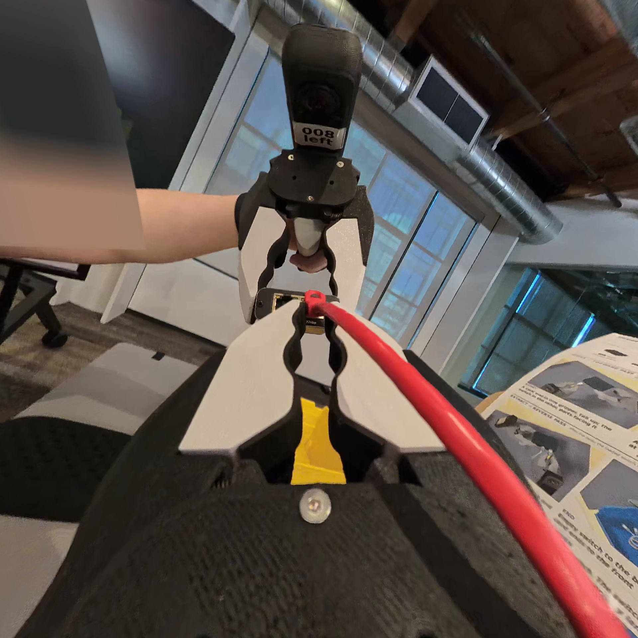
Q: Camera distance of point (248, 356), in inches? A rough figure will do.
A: It's about 4 in away.
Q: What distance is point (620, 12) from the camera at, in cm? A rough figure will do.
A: Maybe 116 cm.
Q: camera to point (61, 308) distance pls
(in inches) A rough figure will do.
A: 83 in from the camera.
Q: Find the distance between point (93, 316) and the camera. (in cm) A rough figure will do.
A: It's about 224 cm away.
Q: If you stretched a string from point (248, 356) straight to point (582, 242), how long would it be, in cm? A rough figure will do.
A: About 366 cm apart.
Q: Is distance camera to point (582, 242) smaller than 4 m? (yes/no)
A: Yes
